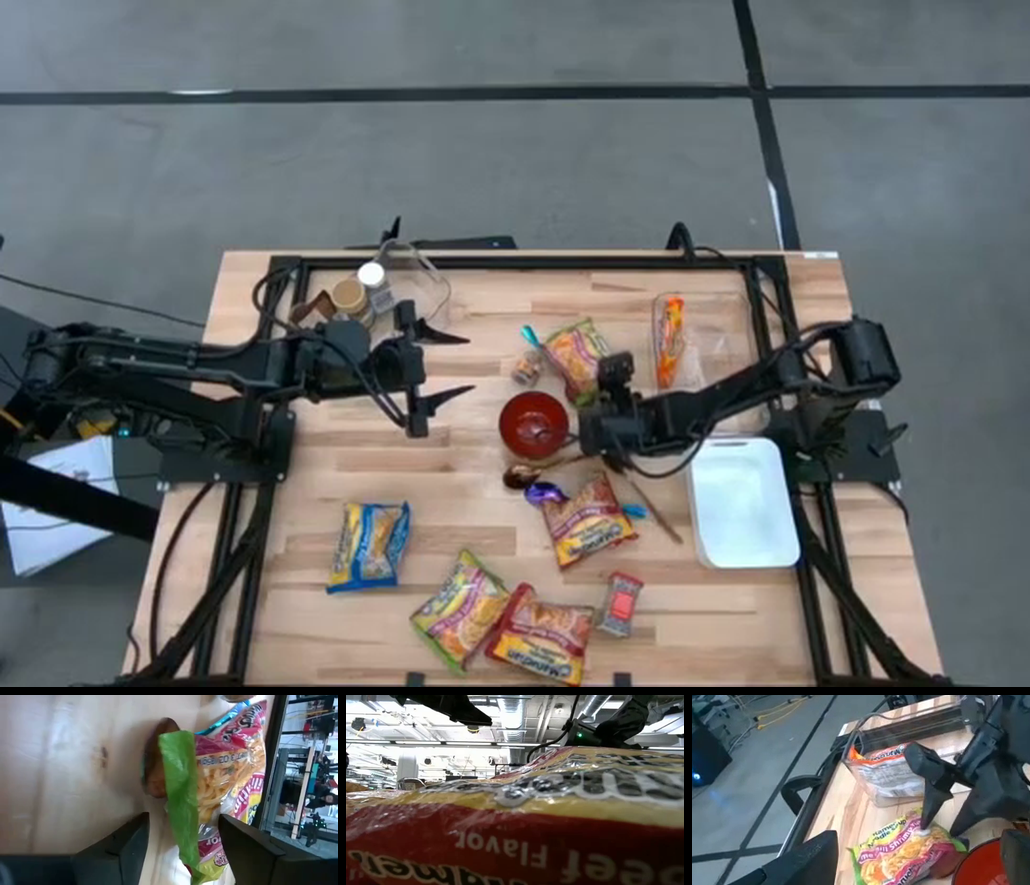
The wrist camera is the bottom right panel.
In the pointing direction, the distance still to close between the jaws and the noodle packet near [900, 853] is 9.3 in.
